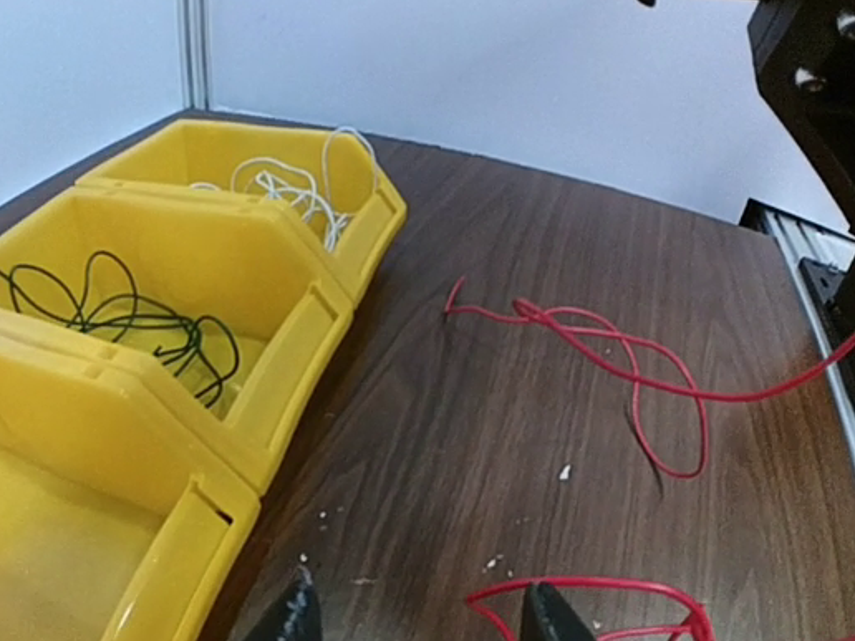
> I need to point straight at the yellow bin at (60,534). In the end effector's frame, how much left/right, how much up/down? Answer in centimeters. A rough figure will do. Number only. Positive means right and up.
(-15, -7)
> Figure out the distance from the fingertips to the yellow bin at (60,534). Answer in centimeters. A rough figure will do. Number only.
18
